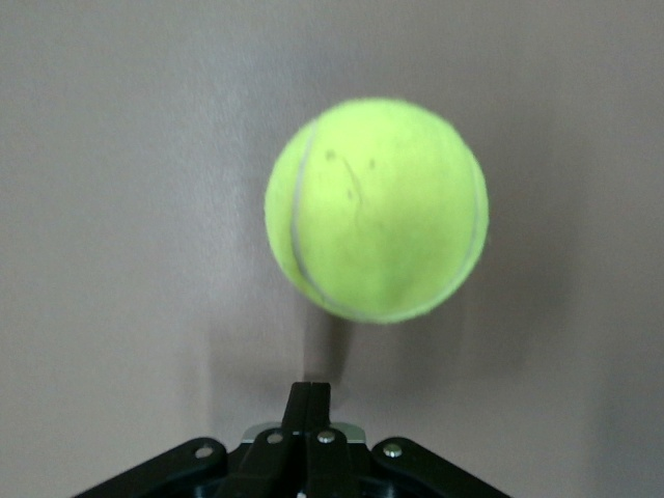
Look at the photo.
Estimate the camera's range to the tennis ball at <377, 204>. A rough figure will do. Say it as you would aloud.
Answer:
nine centimetres
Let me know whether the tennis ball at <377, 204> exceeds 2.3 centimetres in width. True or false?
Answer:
true
